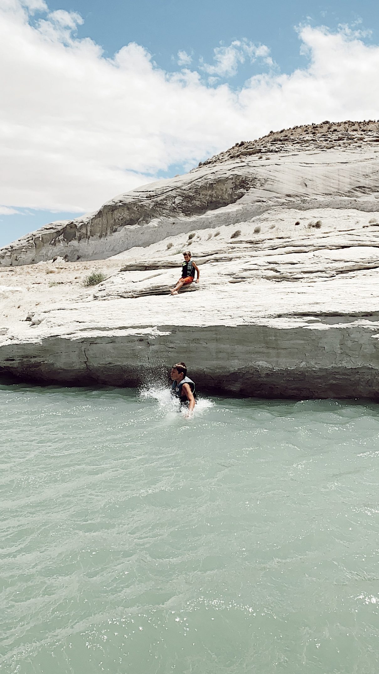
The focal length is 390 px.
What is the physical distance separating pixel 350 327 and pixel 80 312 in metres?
5.81

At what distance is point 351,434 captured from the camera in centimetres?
572

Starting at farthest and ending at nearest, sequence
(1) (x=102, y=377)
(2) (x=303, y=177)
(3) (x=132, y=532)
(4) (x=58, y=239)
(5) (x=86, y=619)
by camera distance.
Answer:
(4) (x=58, y=239)
(2) (x=303, y=177)
(1) (x=102, y=377)
(3) (x=132, y=532)
(5) (x=86, y=619)

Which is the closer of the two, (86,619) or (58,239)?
(86,619)

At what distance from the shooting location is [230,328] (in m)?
7.42

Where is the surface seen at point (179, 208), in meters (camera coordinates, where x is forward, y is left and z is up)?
(32.12, 0.86, 10.62)

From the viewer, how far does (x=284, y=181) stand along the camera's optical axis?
2895cm

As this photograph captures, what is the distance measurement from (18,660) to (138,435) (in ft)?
11.4

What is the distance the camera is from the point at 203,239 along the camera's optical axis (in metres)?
27.9

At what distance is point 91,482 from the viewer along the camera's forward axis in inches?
176

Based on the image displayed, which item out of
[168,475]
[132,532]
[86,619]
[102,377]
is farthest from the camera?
[102,377]

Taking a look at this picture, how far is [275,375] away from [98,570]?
5.01 metres

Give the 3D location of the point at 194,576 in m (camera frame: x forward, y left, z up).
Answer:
(3.08, -0.04, -1.89)

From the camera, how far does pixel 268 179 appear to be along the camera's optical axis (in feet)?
96.6

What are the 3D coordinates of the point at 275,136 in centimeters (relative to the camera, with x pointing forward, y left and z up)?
(4851, -1079, 2511)

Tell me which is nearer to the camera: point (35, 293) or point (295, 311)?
point (295, 311)

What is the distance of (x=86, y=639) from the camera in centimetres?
258

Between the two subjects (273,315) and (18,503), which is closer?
(18,503)

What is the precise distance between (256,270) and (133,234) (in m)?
25.7

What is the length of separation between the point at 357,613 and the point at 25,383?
26.9 feet

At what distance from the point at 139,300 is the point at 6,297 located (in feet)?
30.9

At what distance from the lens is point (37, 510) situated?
3.94m

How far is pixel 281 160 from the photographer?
32165 mm
